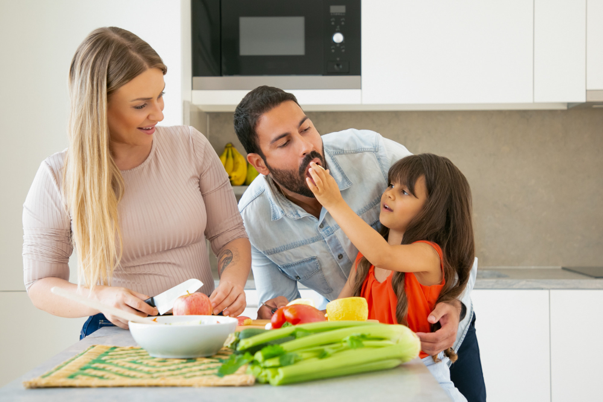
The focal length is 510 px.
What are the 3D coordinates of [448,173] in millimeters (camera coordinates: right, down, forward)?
(410, -76, 1432)

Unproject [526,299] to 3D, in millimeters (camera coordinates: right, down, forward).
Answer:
(973, 426, 2225)

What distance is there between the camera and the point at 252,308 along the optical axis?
231 centimetres

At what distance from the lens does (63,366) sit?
0.72m

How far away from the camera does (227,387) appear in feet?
2.10

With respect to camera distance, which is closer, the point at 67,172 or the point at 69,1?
the point at 67,172

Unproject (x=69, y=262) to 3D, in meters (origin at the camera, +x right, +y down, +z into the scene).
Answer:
(-1.06, 0.28, 2.35)

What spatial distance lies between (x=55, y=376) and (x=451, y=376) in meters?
1.12

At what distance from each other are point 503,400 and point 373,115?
1548mm

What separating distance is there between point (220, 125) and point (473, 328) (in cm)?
185

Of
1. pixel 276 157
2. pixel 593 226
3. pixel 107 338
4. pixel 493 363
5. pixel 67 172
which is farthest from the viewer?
pixel 593 226

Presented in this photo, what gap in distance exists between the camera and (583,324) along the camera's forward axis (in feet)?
7.23

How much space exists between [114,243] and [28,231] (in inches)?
7.6

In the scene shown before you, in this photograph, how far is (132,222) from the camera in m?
1.20

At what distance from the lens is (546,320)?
2.22 m

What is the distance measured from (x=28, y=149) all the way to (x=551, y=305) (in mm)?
2407

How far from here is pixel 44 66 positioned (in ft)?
7.55

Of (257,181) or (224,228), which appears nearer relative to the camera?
(224,228)

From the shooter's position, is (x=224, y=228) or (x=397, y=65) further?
(x=397, y=65)

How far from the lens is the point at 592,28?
7.71ft

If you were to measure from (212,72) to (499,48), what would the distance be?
1.35m

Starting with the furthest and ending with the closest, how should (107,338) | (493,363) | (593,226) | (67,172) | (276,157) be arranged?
1. (593,226)
2. (493,363)
3. (276,157)
4. (67,172)
5. (107,338)

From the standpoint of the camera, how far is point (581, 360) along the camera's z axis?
2.21m
